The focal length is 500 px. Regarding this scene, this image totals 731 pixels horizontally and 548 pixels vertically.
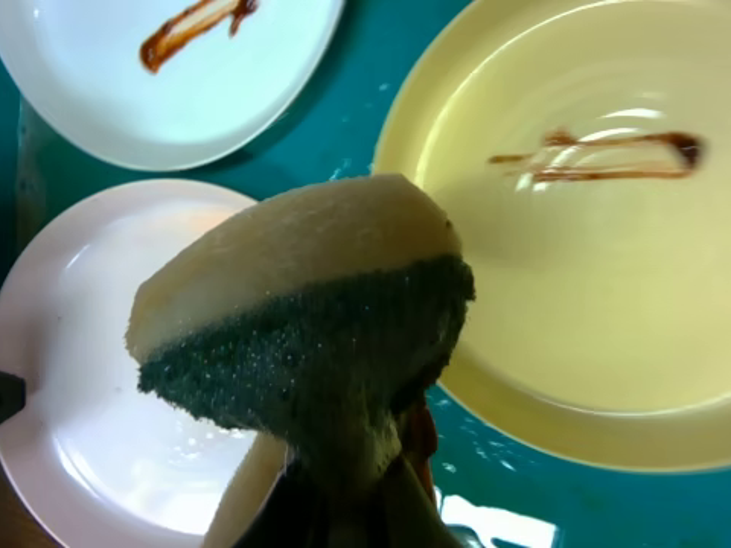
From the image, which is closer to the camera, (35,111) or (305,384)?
(305,384)

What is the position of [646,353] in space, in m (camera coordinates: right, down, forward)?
(0.108, 0.031, 0.194)

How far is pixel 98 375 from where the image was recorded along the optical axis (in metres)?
0.255

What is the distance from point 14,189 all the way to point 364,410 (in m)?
0.282

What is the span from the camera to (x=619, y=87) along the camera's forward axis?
186 mm

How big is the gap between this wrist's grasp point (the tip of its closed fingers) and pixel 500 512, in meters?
0.155

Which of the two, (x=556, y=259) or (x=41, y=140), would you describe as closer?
(x=556, y=259)

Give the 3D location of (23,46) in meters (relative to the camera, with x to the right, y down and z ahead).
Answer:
(-0.171, -0.114, 0.237)

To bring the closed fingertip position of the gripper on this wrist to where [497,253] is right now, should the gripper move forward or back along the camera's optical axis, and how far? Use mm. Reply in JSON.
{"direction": "forward", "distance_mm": 109}

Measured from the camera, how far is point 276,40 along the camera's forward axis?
21.1 centimetres

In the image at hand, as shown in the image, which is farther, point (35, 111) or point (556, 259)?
point (35, 111)

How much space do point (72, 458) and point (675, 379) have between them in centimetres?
29.2

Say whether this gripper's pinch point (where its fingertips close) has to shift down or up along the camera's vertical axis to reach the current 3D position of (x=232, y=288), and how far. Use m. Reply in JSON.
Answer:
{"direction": "up", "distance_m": 0.032}

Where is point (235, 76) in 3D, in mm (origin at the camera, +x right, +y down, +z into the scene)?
(-59, -89, 219)

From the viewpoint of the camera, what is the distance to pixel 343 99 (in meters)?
0.215

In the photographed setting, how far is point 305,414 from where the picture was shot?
0.238 feet

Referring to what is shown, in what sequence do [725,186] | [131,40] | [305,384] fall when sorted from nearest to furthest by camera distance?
[305,384]
[725,186]
[131,40]

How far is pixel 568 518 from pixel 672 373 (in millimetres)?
75

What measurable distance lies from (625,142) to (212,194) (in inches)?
6.64

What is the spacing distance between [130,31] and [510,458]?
10.39 inches

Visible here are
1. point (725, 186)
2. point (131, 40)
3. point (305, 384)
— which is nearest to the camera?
point (305, 384)

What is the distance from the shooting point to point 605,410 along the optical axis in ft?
0.648

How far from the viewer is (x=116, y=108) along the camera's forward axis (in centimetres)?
23.6

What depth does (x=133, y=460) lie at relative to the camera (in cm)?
25.3

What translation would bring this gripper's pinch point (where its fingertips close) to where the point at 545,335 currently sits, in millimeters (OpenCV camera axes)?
(77, -10, 108)

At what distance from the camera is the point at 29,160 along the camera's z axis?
26.2 centimetres

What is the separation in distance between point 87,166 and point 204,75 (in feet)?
0.279
